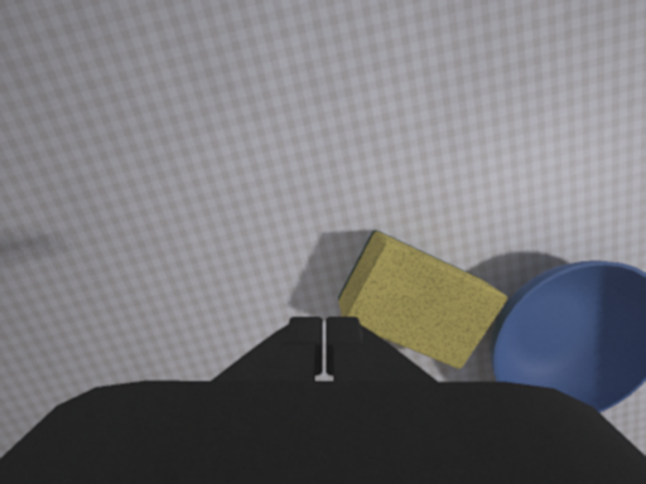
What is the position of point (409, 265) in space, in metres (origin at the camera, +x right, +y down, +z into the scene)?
(0.063, 0.017, 0.220)

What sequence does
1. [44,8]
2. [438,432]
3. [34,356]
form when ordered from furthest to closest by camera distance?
[34,356] > [44,8] > [438,432]

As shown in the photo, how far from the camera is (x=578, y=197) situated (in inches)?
10.06

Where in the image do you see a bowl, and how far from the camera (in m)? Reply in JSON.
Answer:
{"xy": [575, 333], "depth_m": 0.285}

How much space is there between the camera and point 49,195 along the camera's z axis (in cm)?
23.5

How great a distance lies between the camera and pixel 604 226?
263mm

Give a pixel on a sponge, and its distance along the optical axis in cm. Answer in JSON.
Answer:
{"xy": [419, 300], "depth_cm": 22.8}

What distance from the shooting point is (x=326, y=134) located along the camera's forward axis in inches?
9.18

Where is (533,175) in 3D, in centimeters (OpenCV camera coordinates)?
(17.2, -5.4, 24.9)

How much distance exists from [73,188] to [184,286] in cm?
11.1

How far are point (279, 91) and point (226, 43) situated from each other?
1.86 inches

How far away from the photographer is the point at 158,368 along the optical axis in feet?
0.910

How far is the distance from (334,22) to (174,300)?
25.1 cm

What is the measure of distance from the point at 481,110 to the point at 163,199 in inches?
10.11

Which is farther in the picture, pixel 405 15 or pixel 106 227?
pixel 106 227

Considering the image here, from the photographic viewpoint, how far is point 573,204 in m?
0.257

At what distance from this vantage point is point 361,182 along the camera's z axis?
0.244 m

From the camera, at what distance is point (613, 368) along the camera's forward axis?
0.903ft

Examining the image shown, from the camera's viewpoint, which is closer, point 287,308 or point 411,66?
point 411,66
